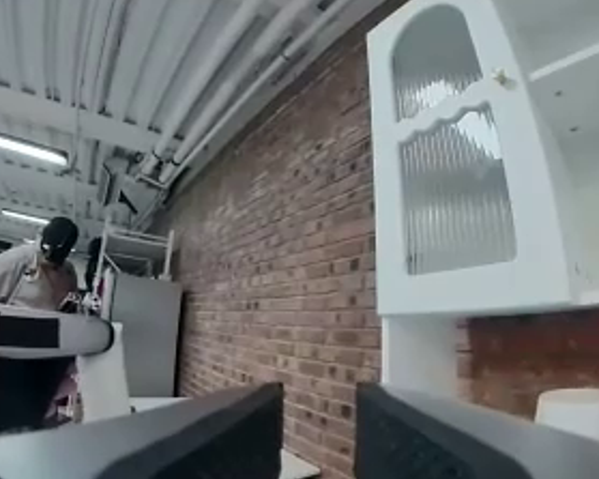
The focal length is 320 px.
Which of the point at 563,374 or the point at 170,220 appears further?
the point at 170,220

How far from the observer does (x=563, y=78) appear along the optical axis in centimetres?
36.3

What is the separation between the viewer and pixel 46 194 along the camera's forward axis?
14.371ft

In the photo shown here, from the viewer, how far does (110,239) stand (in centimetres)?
273.9

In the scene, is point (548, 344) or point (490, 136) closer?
point (490, 136)

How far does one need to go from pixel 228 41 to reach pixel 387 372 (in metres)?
1.57

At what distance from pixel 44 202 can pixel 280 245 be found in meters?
5.15

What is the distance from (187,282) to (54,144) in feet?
7.83

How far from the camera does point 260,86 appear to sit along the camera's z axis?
1704 millimetres

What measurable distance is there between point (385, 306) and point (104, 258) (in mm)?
2721

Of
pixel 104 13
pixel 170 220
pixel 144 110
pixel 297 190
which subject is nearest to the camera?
pixel 297 190

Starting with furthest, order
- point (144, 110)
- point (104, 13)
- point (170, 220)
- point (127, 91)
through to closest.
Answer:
point (170, 220) → point (144, 110) → point (127, 91) → point (104, 13)

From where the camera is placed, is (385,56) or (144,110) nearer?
(385,56)

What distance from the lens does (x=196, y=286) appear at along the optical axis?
2.32m

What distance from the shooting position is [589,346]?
48.1 centimetres

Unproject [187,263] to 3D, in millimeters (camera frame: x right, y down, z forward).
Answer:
(-912, 197, 2580)

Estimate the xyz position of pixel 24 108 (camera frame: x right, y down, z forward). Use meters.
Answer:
(-2.480, -1.132, 2.280)

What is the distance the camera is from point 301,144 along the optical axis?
1485 millimetres

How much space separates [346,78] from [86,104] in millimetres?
2442

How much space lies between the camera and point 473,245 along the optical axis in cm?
42.1

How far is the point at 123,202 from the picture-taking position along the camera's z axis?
3.16m

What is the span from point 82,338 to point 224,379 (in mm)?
1684

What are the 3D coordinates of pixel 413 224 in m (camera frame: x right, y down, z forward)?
(0.188, -0.024, 0.514)
